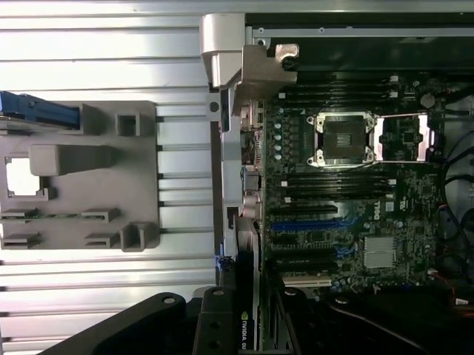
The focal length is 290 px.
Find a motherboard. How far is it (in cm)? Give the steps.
Pixel: (351, 142)
Edge pixels: (352, 73), (352, 291)
Apparent size = 291 - 73 = 218 px
Actual size: about 30.6 cm
Distance from the camera = focal length * actual size / apparent size = 290 * 30.6 / 218 = 40.7 cm
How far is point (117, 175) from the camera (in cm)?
40.7
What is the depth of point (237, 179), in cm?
24.7
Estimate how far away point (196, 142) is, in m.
0.410
